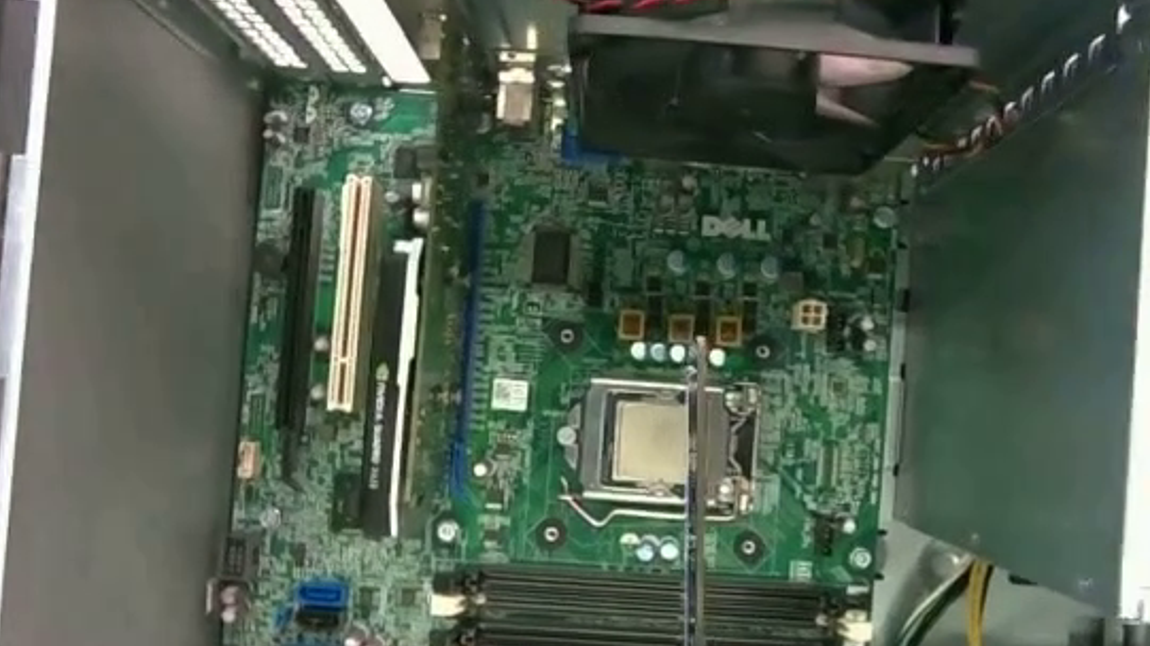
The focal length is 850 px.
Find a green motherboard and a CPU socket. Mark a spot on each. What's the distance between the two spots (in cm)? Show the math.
Green motherboard: at (483, 300), depth ≈ 32.1 cm
CPU socket: at (630, 460), depth ≈ 31.7 cm
Offset across the image ≈ 8.2 cm
Depth offset = 32.1 − 31.7 = 0.4 cm
Straight-line distance = √(offset across the image² + depth offset²) = √(8.2² + 0.4²) = 8.2 cm
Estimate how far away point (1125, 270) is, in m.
0.192
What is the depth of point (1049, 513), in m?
0.217
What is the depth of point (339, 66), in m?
0.301
